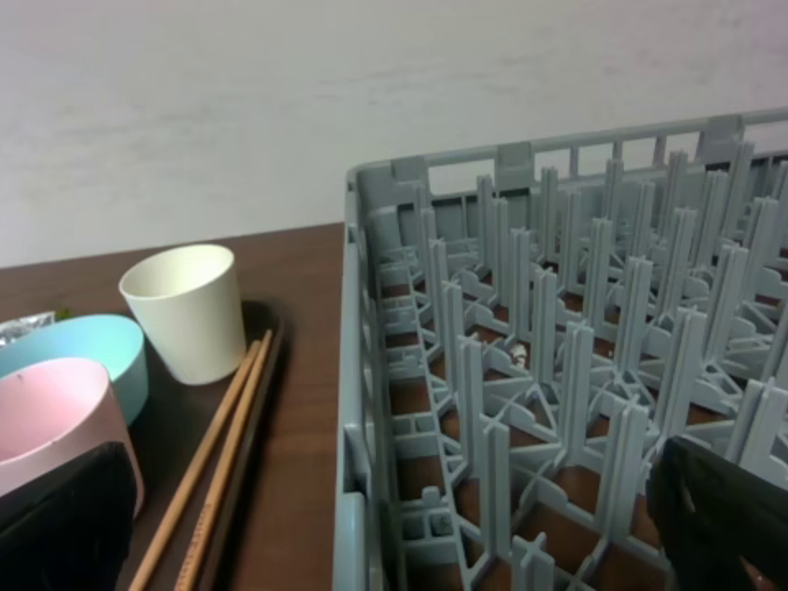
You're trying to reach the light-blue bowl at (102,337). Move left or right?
The answer is left.
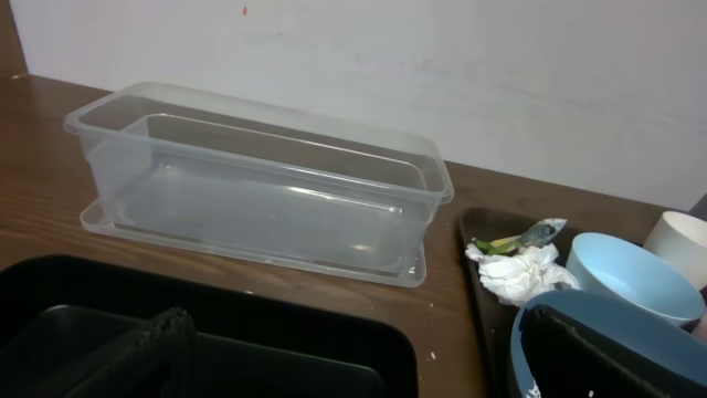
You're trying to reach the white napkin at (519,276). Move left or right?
The answer is right.
